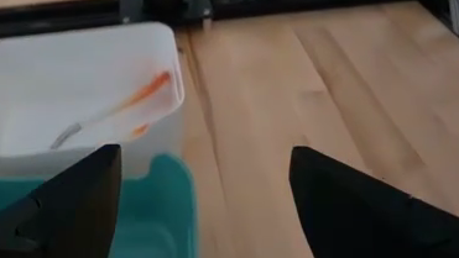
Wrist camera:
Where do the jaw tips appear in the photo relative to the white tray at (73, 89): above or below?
below
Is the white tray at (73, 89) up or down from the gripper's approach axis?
down
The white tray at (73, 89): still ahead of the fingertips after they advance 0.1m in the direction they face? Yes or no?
yes
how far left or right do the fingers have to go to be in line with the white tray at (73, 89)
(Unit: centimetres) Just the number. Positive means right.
-12.3
